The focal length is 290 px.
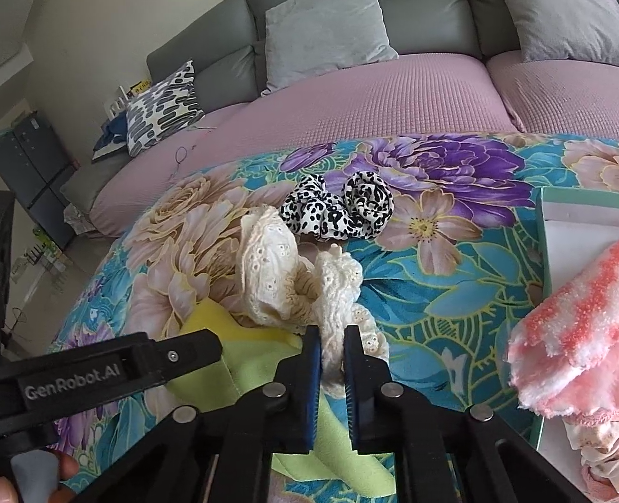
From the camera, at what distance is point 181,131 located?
965mm

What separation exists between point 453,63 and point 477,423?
2.353 ft

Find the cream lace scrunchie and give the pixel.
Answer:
[336, 286]

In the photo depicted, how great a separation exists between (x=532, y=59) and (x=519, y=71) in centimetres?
8.1

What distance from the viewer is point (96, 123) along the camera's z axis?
205.4 centimetres

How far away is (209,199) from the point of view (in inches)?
15.21

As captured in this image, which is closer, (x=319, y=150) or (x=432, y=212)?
(x=432, y=212)

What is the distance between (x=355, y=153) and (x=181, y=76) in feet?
3.809

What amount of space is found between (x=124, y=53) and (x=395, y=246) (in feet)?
7.283

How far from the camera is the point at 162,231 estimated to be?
0.383 m

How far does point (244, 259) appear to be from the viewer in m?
0.145

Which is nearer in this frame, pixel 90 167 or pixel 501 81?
pixel 501 81

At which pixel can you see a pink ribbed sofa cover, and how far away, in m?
[371, 102], 0.429 m

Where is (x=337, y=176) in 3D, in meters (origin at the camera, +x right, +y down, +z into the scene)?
(0.029, -0.080, 0.304)

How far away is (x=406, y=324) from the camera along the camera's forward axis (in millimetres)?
165

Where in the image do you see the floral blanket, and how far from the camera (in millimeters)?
(442, 282), 173 millimeters

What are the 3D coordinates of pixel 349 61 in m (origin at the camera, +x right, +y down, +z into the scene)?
(0.096, -0.491, 0.632)

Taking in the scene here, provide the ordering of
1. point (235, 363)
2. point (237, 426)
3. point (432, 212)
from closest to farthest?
point (237, 426) → point (235, 363) → point (432, 212)

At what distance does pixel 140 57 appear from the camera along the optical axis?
1326 millimetres

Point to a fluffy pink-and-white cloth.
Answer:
(606, 300)

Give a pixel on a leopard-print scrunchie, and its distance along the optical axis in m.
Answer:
(336, 206), 0.226 m

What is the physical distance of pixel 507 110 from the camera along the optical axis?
0.348 metres
